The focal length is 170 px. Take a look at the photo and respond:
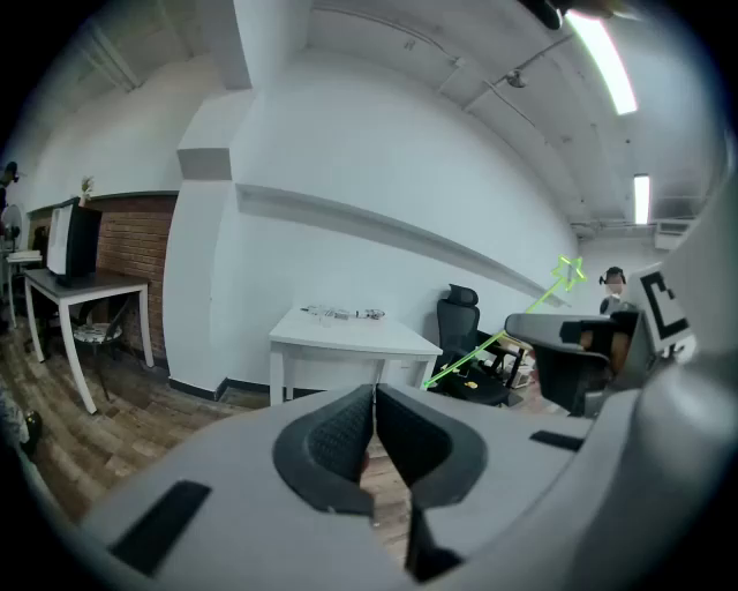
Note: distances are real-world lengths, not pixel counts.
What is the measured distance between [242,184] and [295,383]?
146.7 centimetres

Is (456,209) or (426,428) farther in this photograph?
(456,209)

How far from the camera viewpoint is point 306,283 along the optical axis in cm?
118.6

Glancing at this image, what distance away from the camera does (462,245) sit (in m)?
1.350

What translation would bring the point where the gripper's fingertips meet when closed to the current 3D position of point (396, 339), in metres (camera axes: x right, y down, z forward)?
(0.125, 0.179, 0.775)

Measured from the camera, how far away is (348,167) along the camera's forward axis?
1.009 metres

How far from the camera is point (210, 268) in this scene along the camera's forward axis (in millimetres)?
821

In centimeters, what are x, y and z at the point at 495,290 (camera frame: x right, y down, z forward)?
(144.2, -6.0, 176.4)

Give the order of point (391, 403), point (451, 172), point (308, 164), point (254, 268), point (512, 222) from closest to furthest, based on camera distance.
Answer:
point (391, 403), point (308, 164), point (254, 268), point (451, 172), point (512, 222)

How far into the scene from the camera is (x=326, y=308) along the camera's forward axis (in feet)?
3.754

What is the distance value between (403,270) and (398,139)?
105.6cm

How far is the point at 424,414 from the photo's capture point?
6.5 cm

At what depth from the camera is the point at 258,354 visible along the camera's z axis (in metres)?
1.138

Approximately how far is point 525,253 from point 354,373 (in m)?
2.325

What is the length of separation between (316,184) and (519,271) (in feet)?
7.298

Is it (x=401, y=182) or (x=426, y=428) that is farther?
(x=401, y=182)

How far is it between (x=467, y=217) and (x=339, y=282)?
1.225m

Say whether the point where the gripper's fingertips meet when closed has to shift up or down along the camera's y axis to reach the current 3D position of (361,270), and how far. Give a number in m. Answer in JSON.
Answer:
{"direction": "up", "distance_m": 0.239}

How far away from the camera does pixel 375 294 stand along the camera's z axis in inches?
52.94

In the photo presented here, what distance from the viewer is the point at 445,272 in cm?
151.8

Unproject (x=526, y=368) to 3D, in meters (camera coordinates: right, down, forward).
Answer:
(2.108, 0.994, 1.783)

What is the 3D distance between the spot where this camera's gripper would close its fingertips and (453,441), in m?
0.067

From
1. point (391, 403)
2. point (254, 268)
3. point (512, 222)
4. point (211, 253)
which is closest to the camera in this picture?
point (391, 403)

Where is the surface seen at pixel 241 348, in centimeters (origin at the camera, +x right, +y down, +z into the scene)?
(-95.8, 39.2, 109.4)

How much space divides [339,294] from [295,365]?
25.06 inches

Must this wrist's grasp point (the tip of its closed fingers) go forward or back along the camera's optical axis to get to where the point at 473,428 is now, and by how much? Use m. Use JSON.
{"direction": "back", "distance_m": 0.059}

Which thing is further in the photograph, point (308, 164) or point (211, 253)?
point (308, 164)
